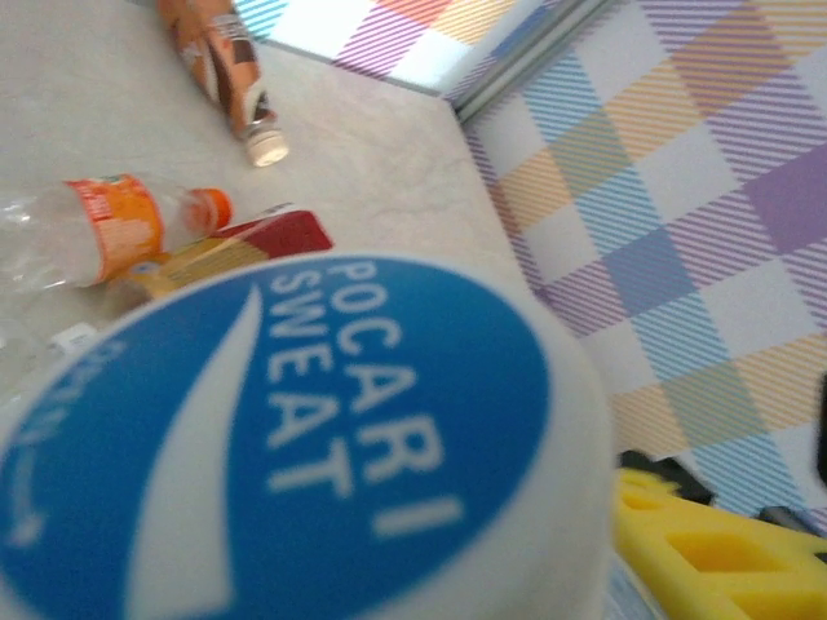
the white cap @ <265, 147> is the destination; in depth from the camera, the bottle @ <73, 233> goes farther
The white cap @ <265, 147> is placed, relative to the bottle @ <73, 233>, to the right in this shot.
